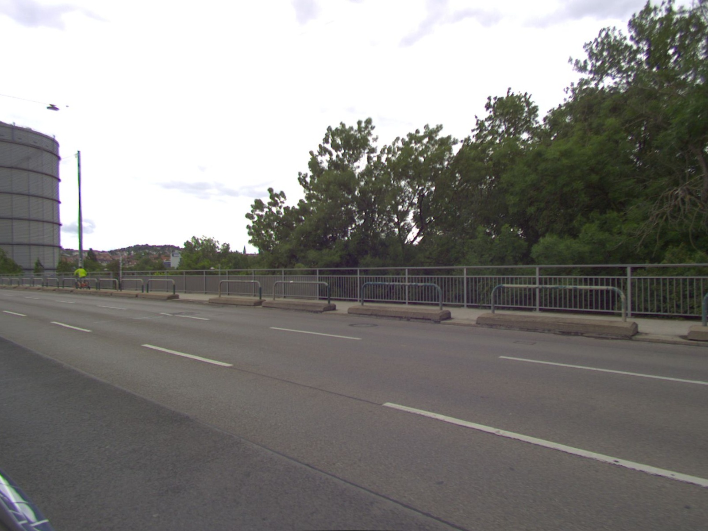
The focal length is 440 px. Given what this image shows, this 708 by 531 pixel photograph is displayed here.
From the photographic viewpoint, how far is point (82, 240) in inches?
1557

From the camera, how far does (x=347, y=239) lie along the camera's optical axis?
22.8 meters

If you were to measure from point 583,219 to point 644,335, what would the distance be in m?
7.62

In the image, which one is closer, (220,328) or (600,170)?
(220,328)

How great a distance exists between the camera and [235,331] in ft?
35.0

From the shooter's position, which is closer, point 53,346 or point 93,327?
point 53,346

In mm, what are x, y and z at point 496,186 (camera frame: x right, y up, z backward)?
(7356, 3989, -22843)

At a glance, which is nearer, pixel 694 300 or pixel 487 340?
pixel 487 340

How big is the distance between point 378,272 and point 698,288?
1148cm

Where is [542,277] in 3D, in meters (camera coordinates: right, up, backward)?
(5.37, -0.32, -12.59)

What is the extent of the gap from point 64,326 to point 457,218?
26.6 m

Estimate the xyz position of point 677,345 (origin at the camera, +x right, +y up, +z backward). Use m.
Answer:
(5.83, -1.40, -7.98)

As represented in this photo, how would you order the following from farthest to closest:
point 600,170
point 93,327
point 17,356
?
point 600,170 > point 93,327 > point 17,356

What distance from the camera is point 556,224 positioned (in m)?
17.9

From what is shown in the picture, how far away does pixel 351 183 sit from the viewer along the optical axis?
1907 centimetres

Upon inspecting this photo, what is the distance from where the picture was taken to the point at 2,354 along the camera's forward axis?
26.4 feet

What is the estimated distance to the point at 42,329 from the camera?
1136cm

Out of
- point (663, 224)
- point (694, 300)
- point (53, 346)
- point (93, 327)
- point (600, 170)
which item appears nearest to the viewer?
point (53, 346)

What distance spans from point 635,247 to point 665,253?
3.16 ft

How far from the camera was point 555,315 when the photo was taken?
1188 cm

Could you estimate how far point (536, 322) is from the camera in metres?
9.83

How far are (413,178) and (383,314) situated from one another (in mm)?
9253

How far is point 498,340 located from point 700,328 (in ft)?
11.7
